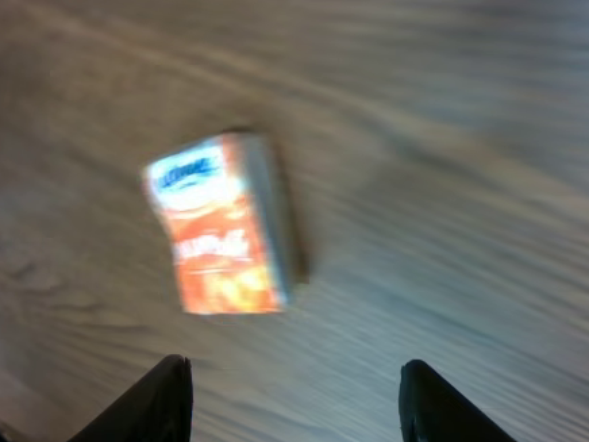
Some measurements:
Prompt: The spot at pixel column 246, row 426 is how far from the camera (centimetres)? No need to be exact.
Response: 25 cm

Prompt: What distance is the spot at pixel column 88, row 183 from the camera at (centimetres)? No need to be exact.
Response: 25 cm

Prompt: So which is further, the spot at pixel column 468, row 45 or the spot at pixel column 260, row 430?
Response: the spot at pixel column 260, row 430

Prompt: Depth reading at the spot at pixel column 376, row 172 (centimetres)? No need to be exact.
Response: 17 cm

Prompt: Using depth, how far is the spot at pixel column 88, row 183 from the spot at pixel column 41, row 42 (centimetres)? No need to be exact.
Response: 8 cm

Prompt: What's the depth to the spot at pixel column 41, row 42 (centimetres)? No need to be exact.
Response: 23 cm

